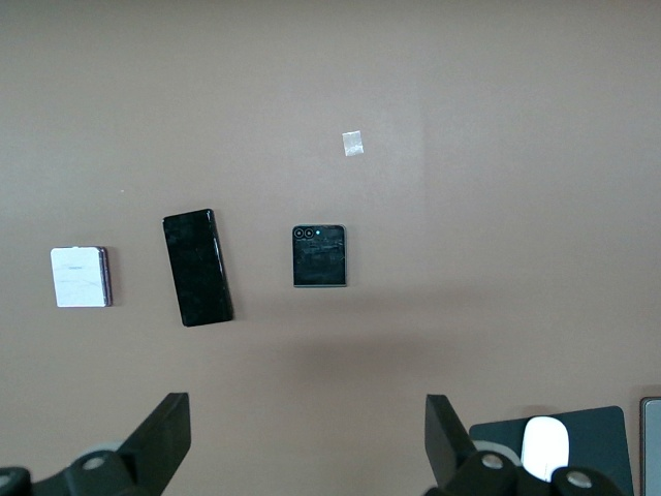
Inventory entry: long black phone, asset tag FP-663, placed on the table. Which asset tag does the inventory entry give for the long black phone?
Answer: The asset tag for the long black phone is FP-663.
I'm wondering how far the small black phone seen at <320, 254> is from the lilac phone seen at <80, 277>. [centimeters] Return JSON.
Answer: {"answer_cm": 34.2}
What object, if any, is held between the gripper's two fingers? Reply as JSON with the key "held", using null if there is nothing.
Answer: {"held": null}
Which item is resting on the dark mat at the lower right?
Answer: A white computer mouse is resting on the dark mat.
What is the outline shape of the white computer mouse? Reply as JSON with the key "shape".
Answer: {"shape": "oval"}
